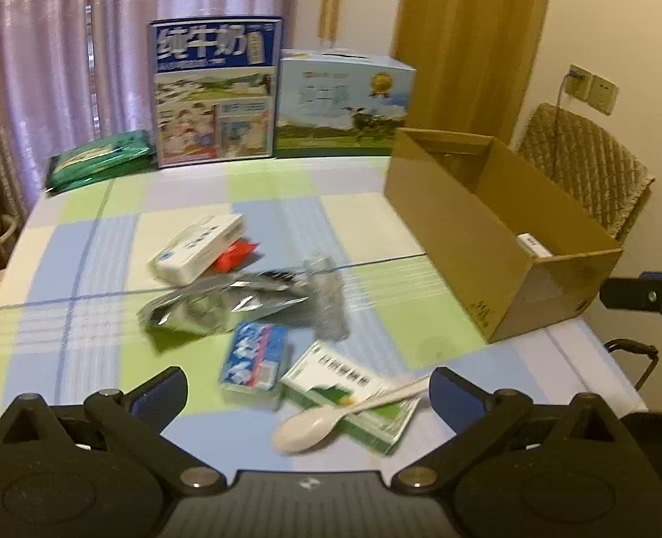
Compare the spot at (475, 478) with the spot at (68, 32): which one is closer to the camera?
spot at (475, 478)
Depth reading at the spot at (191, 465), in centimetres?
6.1
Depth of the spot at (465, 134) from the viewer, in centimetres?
59.9
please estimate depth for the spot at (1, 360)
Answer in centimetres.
28.7
